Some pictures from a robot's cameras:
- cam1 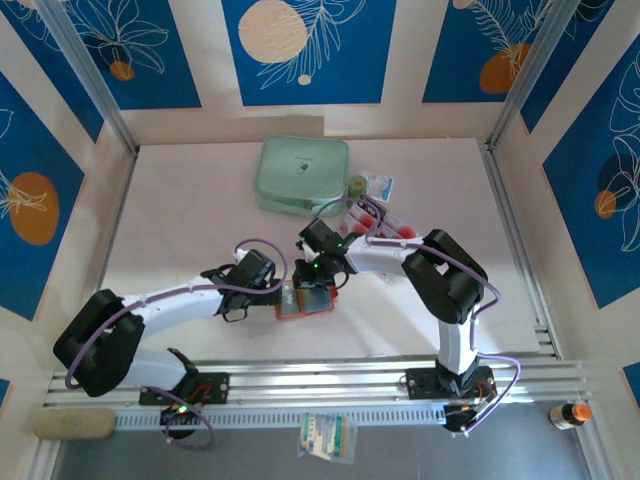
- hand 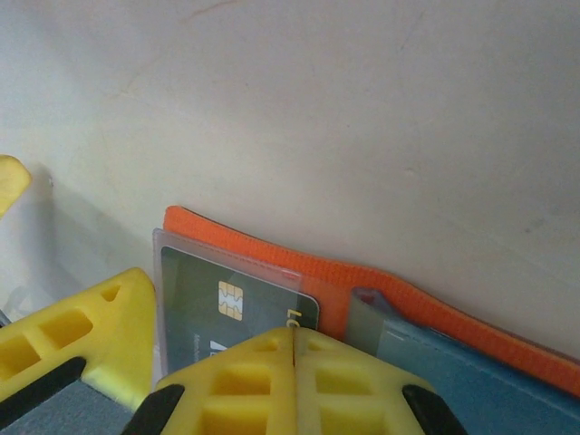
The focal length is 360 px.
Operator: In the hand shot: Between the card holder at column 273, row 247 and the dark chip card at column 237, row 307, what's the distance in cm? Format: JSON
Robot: {"answer_cm": 2.5}
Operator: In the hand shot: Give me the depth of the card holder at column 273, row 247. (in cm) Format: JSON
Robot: {"answer_cm": 9.8}
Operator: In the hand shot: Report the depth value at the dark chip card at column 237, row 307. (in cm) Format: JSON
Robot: {"answer_cm": 10.9}
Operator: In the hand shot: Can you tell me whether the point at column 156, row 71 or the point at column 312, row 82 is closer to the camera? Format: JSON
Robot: {"answer": "point at column 312, row 82"}
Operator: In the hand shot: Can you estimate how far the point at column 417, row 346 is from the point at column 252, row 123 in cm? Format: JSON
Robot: {"answer_cm": 6.6}
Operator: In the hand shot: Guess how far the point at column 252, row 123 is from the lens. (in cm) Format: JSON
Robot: {"answer_cm": 9.3}
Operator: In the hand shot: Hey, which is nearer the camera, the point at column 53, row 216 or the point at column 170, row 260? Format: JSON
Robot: {"answer": "point at column 170, row 260"}
